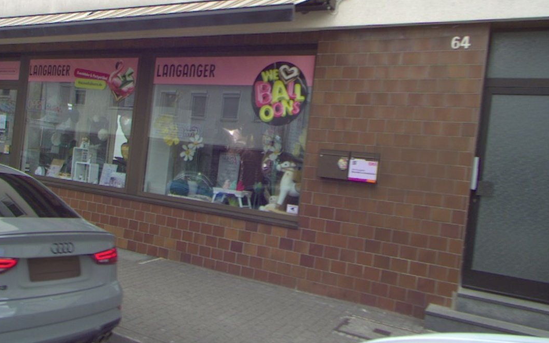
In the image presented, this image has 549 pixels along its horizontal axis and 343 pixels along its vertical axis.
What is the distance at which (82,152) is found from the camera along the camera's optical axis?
8847mm

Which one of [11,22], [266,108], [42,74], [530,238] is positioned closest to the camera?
[530,238]

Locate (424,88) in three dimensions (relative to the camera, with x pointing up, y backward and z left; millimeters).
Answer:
(874, -5778, -1622)

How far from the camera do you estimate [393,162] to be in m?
5.89

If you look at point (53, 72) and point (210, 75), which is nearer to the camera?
point (210, 75)

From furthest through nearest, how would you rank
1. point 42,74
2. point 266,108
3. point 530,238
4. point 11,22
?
1. point 42,74
2. point 11,22
3. point 266,108
4. point 530,238

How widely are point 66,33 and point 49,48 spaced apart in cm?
224

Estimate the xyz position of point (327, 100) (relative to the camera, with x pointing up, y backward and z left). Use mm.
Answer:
(822, -6256, -626)

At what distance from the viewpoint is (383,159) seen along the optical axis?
582cm

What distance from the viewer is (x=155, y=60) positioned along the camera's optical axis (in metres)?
7.57

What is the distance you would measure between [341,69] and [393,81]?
63 centimetres

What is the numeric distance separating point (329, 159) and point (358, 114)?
60 cm

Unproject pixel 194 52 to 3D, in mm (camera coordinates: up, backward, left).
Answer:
(1651, -7295, 1159)

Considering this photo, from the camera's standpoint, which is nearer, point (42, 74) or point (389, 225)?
point (389, 225)

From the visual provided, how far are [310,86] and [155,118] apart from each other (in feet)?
9.43

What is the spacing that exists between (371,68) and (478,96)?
1.20 m

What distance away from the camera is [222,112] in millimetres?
15311

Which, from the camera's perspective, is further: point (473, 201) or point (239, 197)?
point (239, 197)

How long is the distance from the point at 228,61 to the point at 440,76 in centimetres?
279

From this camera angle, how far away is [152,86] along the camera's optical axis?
24.9 ft

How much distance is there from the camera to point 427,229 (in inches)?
224

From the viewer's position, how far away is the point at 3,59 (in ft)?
30.4

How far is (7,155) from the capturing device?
9005mm
